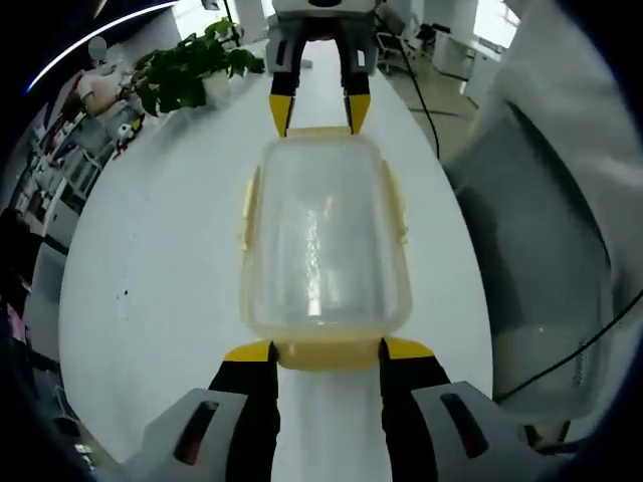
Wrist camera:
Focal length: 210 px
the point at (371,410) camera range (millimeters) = 181
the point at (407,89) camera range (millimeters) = 1969
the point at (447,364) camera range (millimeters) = 195
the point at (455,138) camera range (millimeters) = 1568
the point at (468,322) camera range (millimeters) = 214
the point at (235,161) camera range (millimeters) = 357
